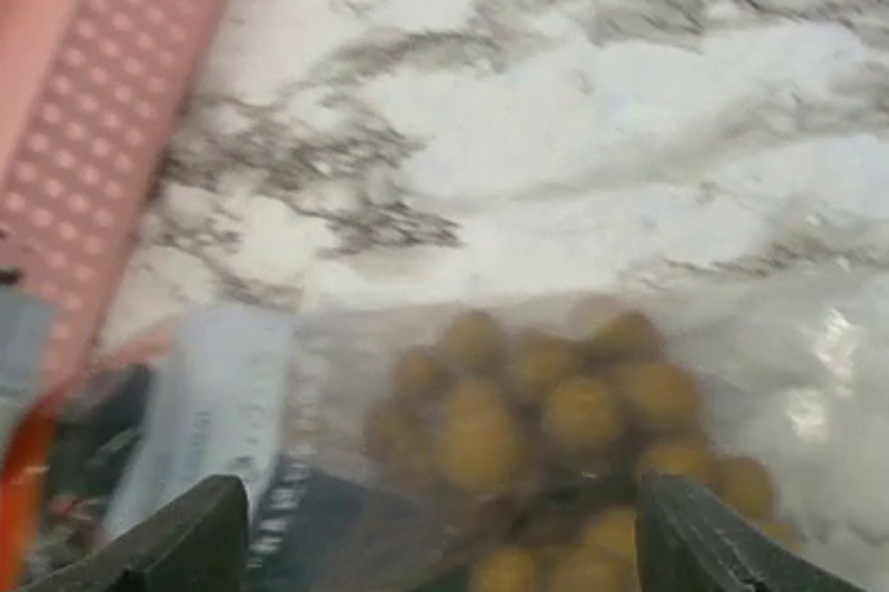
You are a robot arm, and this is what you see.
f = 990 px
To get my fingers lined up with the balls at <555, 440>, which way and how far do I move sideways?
Measured left/right from the fingertips, the balls at <555, 440> sits 2.9 centimeters right.
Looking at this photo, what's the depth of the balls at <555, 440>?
The camera is separated from the balls at <555, 440> by 29.8 centimeters.
